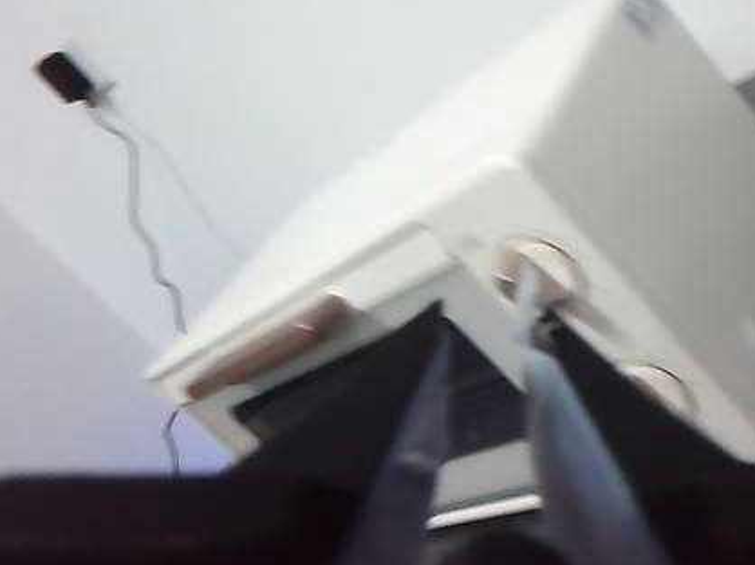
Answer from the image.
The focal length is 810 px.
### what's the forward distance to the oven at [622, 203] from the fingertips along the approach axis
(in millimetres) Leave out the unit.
208

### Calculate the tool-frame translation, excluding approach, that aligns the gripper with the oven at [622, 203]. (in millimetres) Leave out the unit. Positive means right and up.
[58, -72]

